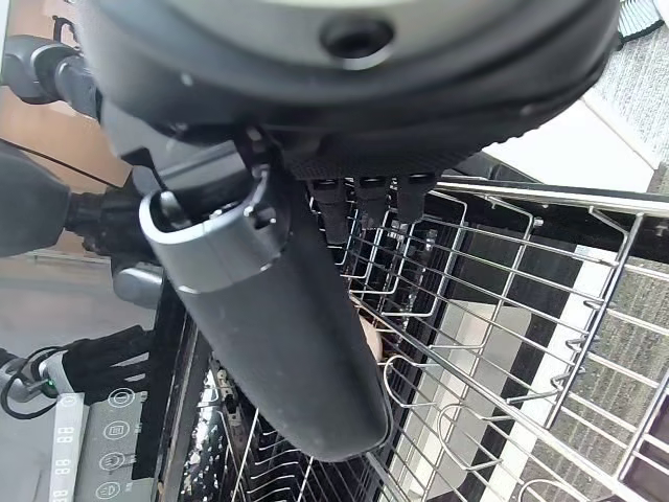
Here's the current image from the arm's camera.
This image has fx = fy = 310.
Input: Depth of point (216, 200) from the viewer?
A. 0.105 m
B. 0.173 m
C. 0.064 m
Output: C
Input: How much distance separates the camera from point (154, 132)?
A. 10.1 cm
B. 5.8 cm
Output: B
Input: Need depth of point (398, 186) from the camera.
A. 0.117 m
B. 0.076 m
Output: A
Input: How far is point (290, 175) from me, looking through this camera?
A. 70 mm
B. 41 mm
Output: A
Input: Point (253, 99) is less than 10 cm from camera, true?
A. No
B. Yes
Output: B
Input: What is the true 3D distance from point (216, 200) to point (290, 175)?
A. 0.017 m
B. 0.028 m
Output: A
